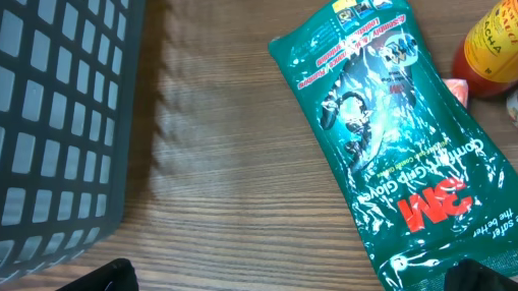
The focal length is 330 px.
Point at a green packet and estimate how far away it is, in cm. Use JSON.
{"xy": [444, 208], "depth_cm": 27.1}
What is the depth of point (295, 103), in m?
0.347
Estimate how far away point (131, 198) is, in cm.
35.6
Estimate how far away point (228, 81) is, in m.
0.362
